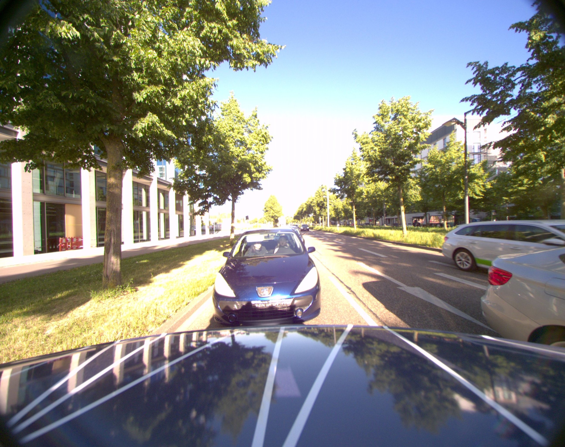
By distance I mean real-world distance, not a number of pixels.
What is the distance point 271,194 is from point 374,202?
26147mm

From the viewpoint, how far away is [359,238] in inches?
770

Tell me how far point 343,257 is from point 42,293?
10061mm

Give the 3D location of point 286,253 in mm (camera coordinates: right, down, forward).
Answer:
(63, 645, 4691)

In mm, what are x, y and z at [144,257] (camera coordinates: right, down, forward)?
(-7865, 1769, 11227)

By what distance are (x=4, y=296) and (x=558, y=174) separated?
29242 mm

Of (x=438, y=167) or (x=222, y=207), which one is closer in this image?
(x=222, y=207)

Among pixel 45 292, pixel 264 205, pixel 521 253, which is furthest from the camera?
pixel 264 205

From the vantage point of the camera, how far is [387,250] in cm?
1139

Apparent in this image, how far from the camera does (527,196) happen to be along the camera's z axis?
82.6ft

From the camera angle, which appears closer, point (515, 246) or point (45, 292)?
point (515, 246)

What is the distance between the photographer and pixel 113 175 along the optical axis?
169 inches

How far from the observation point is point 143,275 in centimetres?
694

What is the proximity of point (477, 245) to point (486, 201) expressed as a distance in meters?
41.2

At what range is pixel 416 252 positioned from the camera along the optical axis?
33.5 ft

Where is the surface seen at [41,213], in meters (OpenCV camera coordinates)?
(-17.97, -0.93, 14.75)

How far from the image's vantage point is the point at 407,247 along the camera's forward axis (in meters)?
11.8

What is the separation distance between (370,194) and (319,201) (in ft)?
37.5

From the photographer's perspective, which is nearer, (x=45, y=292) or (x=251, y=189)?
(x=45, y=292)

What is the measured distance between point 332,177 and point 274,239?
2162cm

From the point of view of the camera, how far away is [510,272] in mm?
2191

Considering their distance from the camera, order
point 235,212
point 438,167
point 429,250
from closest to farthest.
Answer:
point 429,250 → point 235,212 → point 438,167

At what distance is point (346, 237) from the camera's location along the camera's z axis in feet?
70.3
